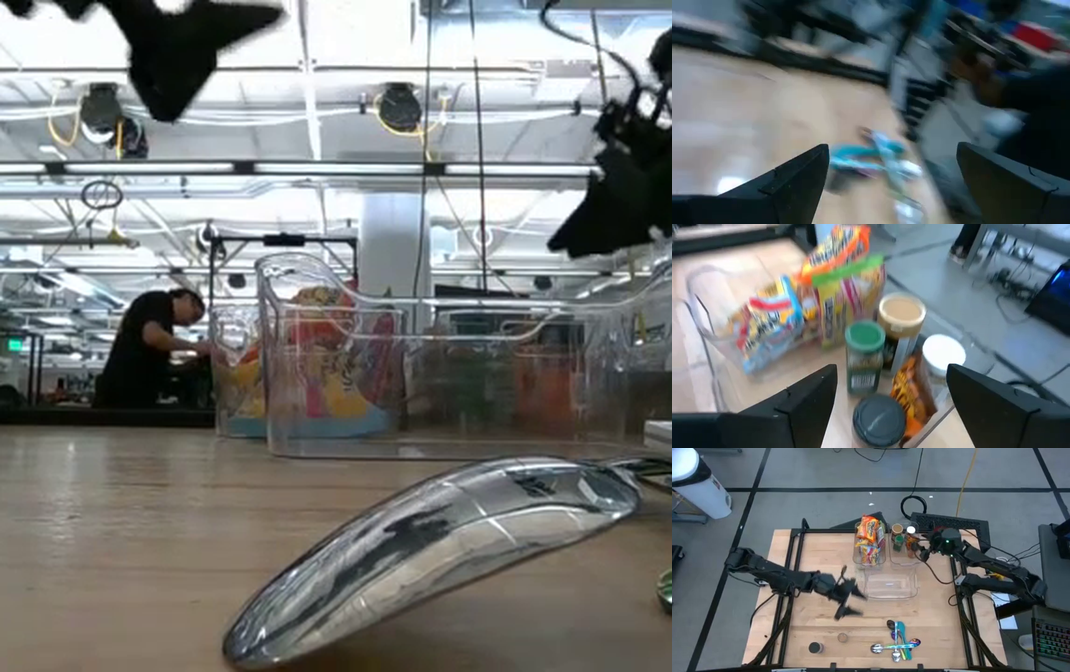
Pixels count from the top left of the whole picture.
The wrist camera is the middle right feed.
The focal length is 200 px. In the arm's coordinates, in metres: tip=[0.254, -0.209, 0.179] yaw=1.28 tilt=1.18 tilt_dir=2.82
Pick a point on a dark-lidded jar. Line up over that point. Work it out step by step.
Dark-lidded jar: at (877, 420)
Going straight down, the gripper lands at: (878, 428)
Error right in the picture ~ -0.001 m
Error up in the picture ~ 0.006 m
Picture right, in the arm's axes = (cos(yaw), sin(yaw)) = (cos(1.28), sin(1.28)) = (0.287, 0.958)
Picture up, in the arm's axes = (-sin(yaw), cos(yaw)) = (-0.958, 0.287)
Move = error right * picture right + error up * picture up = -0.001 * (0.287, 0.958) + 0.006 * (-0.958, 0.287) = (-0.006, 0.001) m
Goal = tip + move = (0.254, -0.209) + (-0.006, 0.001) = (0.248, -0.208) m
Distance to move = sqrt((-0.006)**2 + 0.001**2) = 0.006 m
Already lined up (within 0.02 m)? 0.006 < 0.02, so yes
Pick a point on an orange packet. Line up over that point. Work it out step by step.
Orange packet: at (911, 387)
Going straight down, the gripper lands at: (878, 428)
Error right in the picture ~ 0.033 m
Error up in the picture ~ 0.040 m
Picture right, in the arm's axes = (cos(yaw), sin(yaw)) = (cos(1.28), sin(1.28)) = (0.287, 0.958)
Picture up, in the arm's axes = (-sin(yaw), cos(yaw)) = (-0.958, 0.287)
Move = error right * picture right + error up * picture up = 0.033 * (0.287, 0.958) + 0.040 * (-0.958, 0.287) = (-0.029, 0.043) m
Goal = tip + move = (0.254, -0.209) + (-0.029, 0.043) = (0.225, -0.166) m
Distance to move = sqrt((-0.029)**2 + 0.043**2) = 0.052 m
Already lined up (within 0.02 m)? 0.052 >= 0.02, so no
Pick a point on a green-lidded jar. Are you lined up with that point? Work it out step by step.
Green-lidded jar: at (865, 355)
Going straight down, the gripper lands at: (878, 428)
Error right in the picture ~ -0.011 m
Error up in the picture ~ 0.079 m
Picture right, in the arm's axes = (cos(yaw), sin(yaw)) = (cos(1.28), sin(1.28)) = (0.287, 0.958)
Picture up, in the arm's axes = (-sin(yaw), cos(yaw)) = (-0.958, 0.287)
Move = error right * picture right + error up * picture up = -0.011 * (0.287, 0.958) + 0.079 * (-0.958, 0.287) = (-0.079, 0.012) m
Goal = tip + move = (0.254, -0.209) + (-0.079, 0.012) = (0.175, -0.197) m
Distance to move = sqrt((-0.079)**2 + 0.012**2) = 0.080 m
Lined up (within 0.02 m)? 0.080 >= 0.02, so no
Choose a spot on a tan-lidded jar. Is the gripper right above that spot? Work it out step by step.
Tan-lidded jar: at (901, 318)
Going straight down, the gripper lands at: (878, 428)
Error right in the picture ~ 0.029 m
Error up in the picture ~ 0.125 m
Picture right, in the arm's axes = (cos(yaw), sin(yaw)) = (cos(1.28), sin(1.28)) = (0.287, 0.958)
Picture up, in the arm's axes = (-sin(yaw), cos(yaw)) = (-0.958, 0.287)
Move = error right * picture right + error up * picture up = 0.029 * (0.287, 0.958) + 0.125 * (-0.958, 0.287) = (-0.111, 0.064) m
Goal = tip + move = (0.254, -0.209) + (-0.111, 0.064) = (0.143, -0.145) m
Distance to move = sqrt((-0.111)**2 + 0.064**2) = 0.128 m
Lined up (within 0.02 m)? 0.128 >= 0.02, so no
